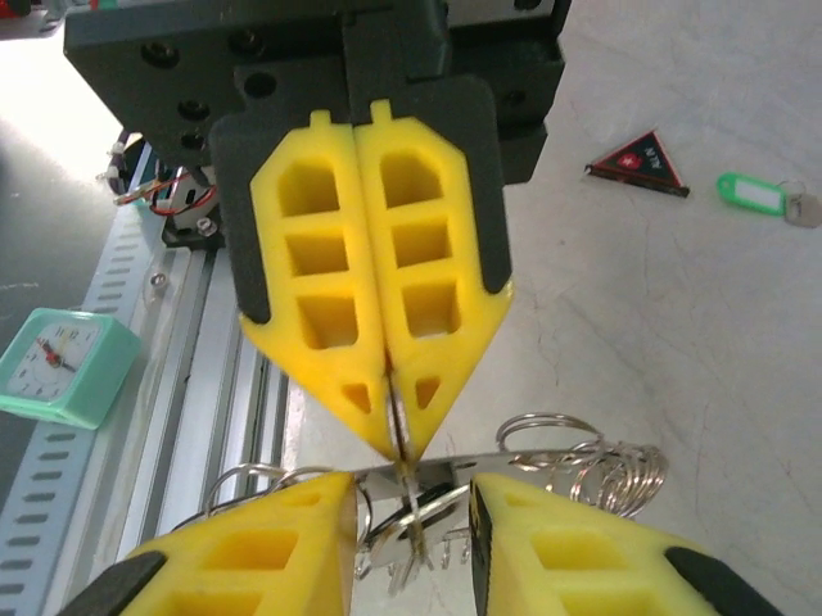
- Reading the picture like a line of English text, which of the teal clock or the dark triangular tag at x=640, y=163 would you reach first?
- The teal clock.
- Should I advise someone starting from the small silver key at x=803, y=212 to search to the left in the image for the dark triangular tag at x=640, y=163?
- Yes.
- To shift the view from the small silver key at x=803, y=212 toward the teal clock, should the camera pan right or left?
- Left.
